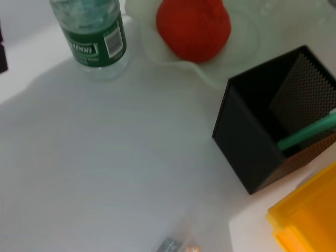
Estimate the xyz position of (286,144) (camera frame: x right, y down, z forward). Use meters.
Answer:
(0.092, 0.014, 0.255)

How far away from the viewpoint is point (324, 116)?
10.29 inches

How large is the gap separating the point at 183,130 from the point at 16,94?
0.619 feet

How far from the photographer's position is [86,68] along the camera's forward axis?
0.346 meters

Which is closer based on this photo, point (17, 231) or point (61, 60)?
point (17, 231)

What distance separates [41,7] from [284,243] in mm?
388

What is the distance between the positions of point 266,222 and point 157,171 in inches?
4.39

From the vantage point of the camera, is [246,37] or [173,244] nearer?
[173,244]

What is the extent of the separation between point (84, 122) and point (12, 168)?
0.269ft

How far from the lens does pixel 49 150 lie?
0.324 metres

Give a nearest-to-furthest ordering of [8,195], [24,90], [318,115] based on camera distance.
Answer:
[318,115] → [8,195] → [24,90]

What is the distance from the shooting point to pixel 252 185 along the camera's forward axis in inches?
11.38

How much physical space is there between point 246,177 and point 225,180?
0.025 metres

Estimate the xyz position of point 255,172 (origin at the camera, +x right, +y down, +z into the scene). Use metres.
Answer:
(0.071, 0.039, 0.269)

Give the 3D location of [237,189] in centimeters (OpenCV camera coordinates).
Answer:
(6.4, 6.0, 30.8)

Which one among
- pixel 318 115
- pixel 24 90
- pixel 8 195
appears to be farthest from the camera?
pixel 24 90

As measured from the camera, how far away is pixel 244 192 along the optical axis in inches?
12.06

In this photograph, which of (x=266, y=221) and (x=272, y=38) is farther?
(x=272, y=38)

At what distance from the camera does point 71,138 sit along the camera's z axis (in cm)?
33.0

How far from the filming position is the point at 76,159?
32.0cm

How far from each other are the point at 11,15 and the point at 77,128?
19.1cm

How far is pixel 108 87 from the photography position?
35.9 centimetres

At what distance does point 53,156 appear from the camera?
0.321 m
